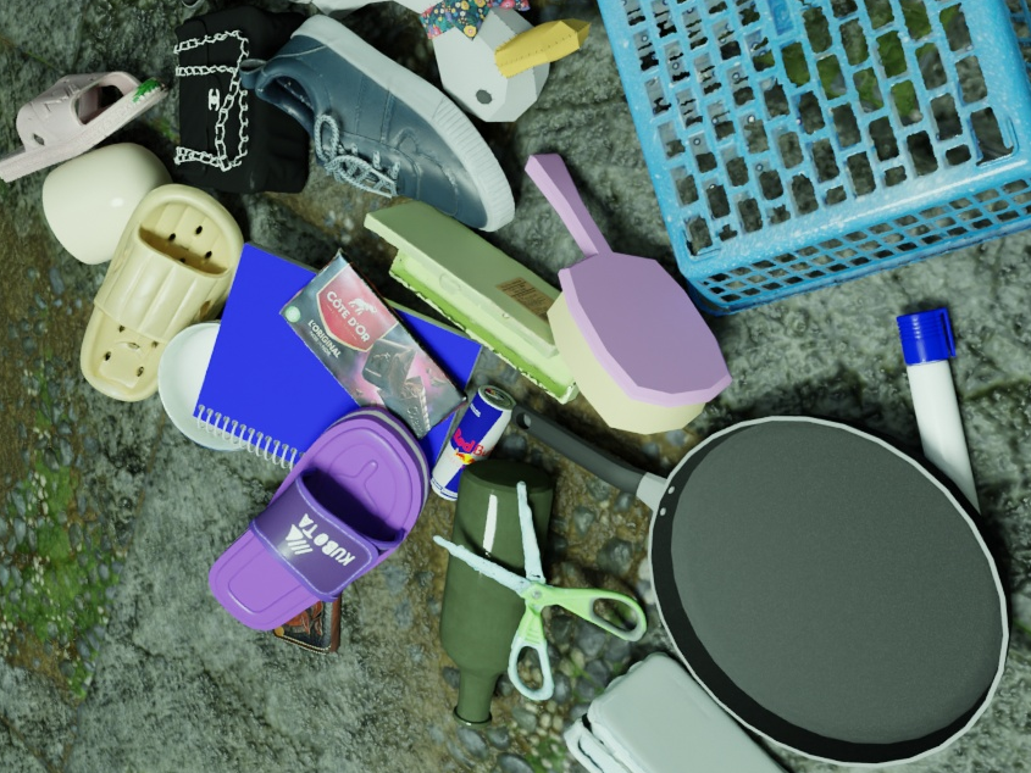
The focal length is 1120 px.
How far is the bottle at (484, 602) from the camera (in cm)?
85.8
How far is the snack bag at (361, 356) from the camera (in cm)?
88.0
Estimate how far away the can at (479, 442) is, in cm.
87.4
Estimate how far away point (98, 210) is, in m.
1.001
